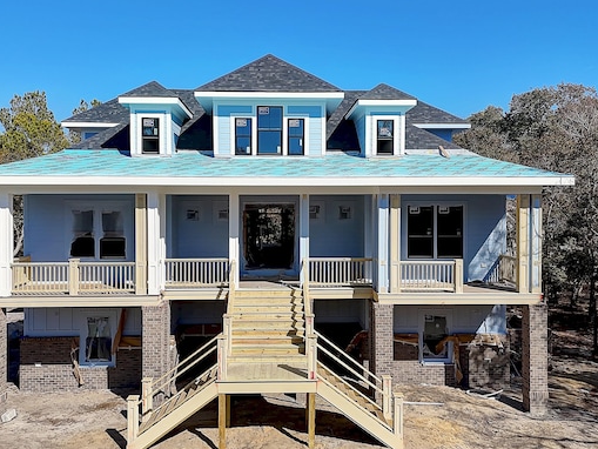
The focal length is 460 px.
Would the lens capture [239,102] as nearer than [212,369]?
No

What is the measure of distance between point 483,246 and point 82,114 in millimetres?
15328

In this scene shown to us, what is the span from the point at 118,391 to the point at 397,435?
342 inches

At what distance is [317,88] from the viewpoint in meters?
15.0

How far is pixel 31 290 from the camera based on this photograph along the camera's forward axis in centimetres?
1250

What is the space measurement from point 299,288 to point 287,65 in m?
7.87

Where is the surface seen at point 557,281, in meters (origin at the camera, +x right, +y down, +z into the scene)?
(11.22, 2.46, 20.56)

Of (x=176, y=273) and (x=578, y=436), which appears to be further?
(x=176, y=273)

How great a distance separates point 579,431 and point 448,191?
6817 millimetres

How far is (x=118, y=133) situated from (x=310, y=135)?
7.20m

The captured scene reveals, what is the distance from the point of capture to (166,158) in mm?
14898

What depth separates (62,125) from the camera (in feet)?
55.2

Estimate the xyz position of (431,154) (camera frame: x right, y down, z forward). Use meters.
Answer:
(4.50, -2.38, 15.83)

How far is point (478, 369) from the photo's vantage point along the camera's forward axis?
1514 centimetres

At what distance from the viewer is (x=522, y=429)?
39.3 ft

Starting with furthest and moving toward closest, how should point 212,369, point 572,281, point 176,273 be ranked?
point 572,281 > point 176,273 > point 212,369

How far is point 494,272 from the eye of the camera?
15080 mm

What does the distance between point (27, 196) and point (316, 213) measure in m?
9.32

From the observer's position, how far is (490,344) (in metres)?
15.2

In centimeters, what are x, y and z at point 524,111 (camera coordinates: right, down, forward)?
(2084, -1051, 4331)

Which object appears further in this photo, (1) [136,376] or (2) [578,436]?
(1) [136,376]

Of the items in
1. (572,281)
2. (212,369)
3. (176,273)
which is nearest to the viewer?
(212,369)

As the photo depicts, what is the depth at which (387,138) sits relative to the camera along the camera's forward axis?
15373mm
